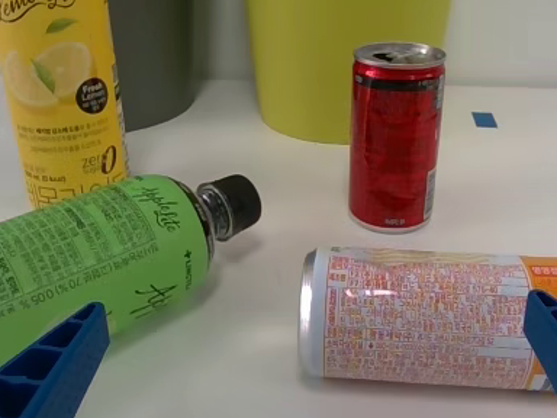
Panning a tight window horizontally from the red can at (x=398, y=103) toward the green bottle at (x=138, y=248): is that a pan to the left or right?
Left

Between the green bottle at (x=138, y=248) and the red can at (x=398, y=103), which would min() with key set to pixel x return, the green bottle at (x=138, y=248) or the red can at (x=398, y=103)?
The green bottle

If this image were a map with north pointing down, which of the slim can at (x=348, y=312) or the green bottle at (x=138, y=248) would lie further north?
The slim can

